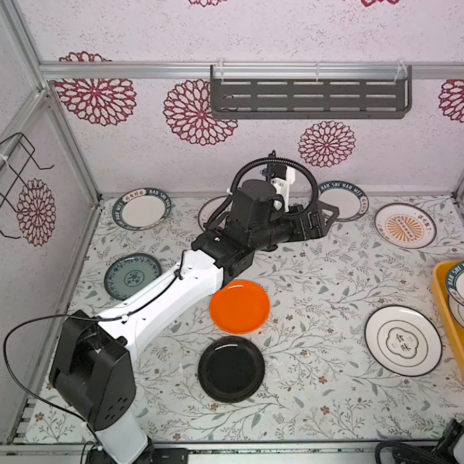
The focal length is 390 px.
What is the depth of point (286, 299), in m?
1.008
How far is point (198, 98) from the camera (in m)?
1.032
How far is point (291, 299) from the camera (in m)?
1.005
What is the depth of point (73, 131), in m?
1.095
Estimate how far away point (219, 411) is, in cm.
83.1
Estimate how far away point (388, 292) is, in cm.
102.2
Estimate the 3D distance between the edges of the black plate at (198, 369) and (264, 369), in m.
0.149
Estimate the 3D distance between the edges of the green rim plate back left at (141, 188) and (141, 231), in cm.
16.4
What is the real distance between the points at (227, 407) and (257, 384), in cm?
8.0
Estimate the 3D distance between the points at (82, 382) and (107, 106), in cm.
80.7
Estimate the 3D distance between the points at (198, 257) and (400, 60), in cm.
73.3
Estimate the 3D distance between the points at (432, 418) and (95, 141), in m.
1.113
